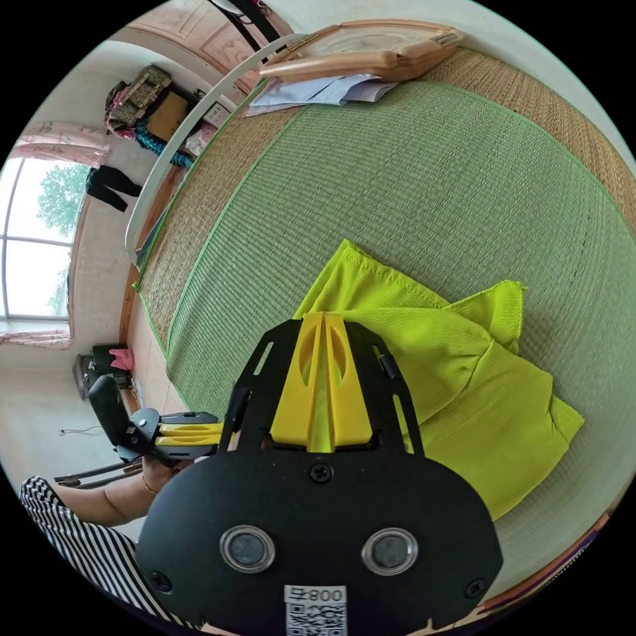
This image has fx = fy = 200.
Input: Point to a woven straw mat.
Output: (432, 189)
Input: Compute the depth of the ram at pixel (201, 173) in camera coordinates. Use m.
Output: No ram in view, so I can't say.
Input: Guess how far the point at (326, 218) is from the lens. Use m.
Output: about 0.308 m
